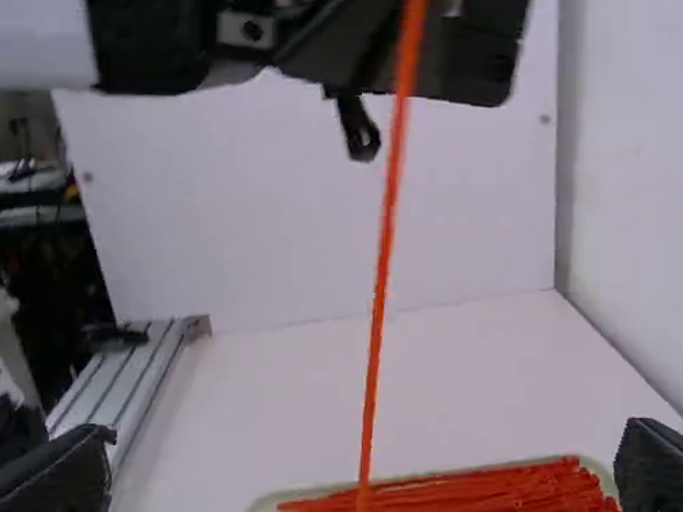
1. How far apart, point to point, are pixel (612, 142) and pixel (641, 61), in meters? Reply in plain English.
About 0.120 meters.
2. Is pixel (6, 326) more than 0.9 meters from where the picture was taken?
Yes
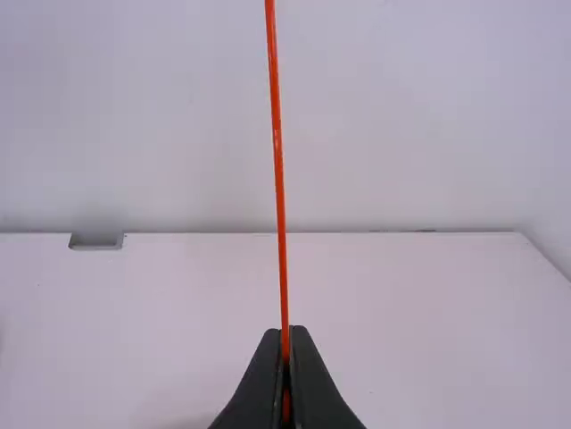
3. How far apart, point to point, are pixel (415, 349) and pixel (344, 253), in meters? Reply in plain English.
About 0.176 meters.
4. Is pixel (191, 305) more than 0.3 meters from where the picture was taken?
Yes
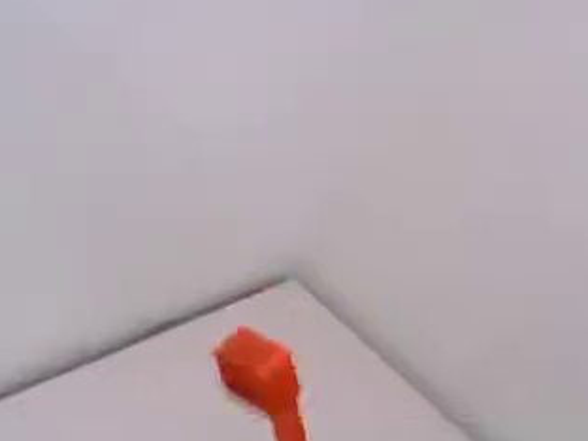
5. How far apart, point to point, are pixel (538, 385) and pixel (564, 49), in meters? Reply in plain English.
About 0.390 meters.
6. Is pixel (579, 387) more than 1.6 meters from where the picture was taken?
No
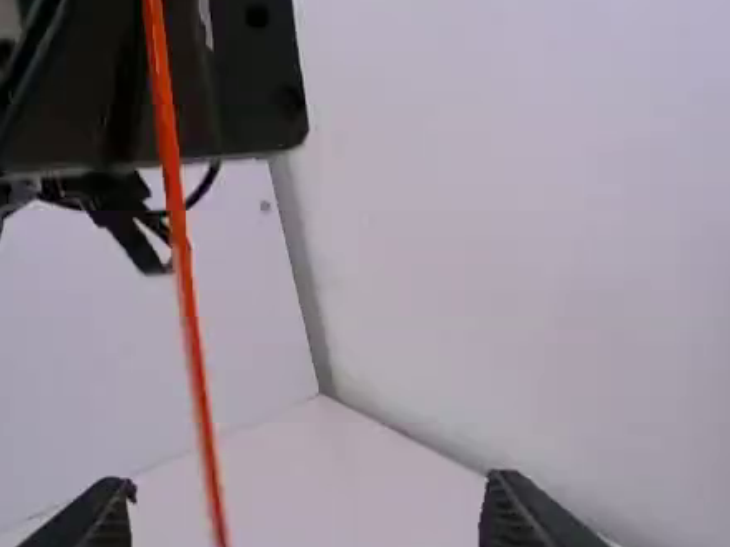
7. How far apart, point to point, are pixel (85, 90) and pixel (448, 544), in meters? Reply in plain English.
About 0.602 meters.
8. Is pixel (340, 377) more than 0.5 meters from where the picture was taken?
Yes
